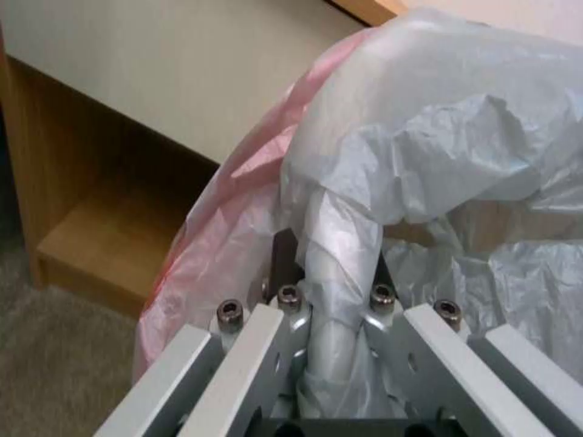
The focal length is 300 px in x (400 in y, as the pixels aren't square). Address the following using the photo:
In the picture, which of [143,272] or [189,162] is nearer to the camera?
[143,272]

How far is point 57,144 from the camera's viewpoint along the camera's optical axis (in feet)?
1.245

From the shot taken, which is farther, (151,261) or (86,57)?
(151,261)

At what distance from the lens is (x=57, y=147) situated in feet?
1.250

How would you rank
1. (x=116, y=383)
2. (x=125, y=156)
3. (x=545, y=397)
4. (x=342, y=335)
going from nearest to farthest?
(x=545, y=397) < (x=342, y=335) < (x=116, y=383) < (x=125, y=156)

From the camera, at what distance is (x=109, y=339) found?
1.421 ft

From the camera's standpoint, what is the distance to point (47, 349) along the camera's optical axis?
39.8 centimetres

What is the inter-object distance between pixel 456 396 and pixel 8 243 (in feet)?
2.001

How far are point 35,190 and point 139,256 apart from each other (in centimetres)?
14.2

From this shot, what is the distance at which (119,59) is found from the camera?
10.54 inches

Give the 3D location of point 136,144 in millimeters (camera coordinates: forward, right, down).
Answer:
(580, -307, -109)

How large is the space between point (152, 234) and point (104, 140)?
0.448ft

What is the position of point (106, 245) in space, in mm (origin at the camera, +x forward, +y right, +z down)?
(446, -282, 32)

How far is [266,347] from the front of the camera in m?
0.078

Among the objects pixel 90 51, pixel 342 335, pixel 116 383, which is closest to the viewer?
pixel 342 335

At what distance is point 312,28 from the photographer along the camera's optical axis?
0.781 ft

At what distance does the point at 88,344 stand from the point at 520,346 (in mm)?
503

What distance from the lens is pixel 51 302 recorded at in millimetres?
431

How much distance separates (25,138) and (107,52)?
0.507 feet

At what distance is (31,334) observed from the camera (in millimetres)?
401

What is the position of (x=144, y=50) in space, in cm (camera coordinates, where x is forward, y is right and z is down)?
(26.1, -13.1, -11.1)

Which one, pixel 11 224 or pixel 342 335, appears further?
pixel 11 224

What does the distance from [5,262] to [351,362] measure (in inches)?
22.07
